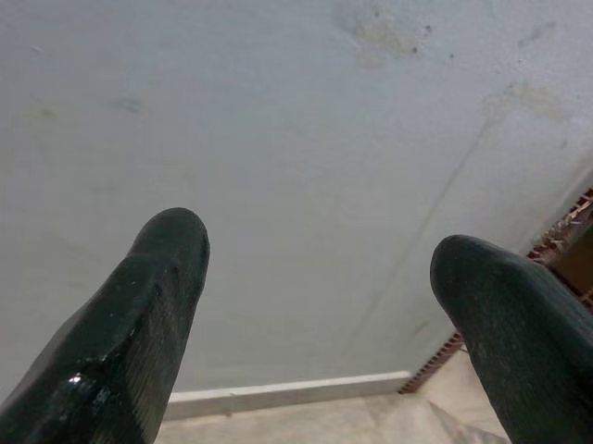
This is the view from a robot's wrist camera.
Question: From the camera's point of view, is pixel column 499, row 379 or pixel column 52, row 43 farther away?
Answer: pixel column 52, row 43

Question: From the camera's point of view, is pixel column 252, row 123 or pixel column 170, row 19 farther away?
Answer: pixel column 252, row 123

Question: From the camera's point of view, is pixel column 346, row 214 or pixel column 43, row 141 farther away?
Answer: pixel column 346, row 214

Question: Give me the depth of pixel column 55, row 150. [meters]
Answer: approximately 0.400 metres

Question: Compute the norm of the vector from pixel column 55, row 150 to pixel column 52, row 43. [meters]
Answer: approximately 0.113 metres

